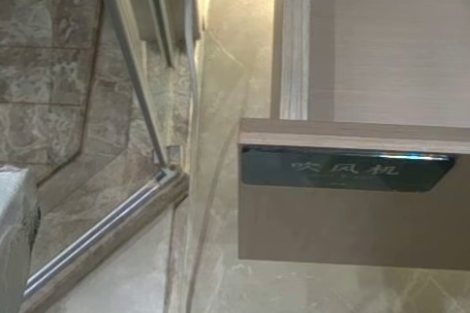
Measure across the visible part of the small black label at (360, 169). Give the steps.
Real span ≈ 9.3 cm
Opposite edges: (241, 164), (445, 174)
Span in the image = √((445 − 241)² + (174 − 164)²) = 204 px
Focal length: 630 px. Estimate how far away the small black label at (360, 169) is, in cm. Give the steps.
Depth = focal length × real span / span in the image = 630 × 9.3 / 204 = 28.7 cm
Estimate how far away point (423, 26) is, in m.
0.474
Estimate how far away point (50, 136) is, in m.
0.680
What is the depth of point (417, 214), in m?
0.334
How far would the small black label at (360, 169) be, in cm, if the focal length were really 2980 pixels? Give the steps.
Depth = focal length × real span / span in the image = 2980 × 9.3 / 204 = 135.9 cm
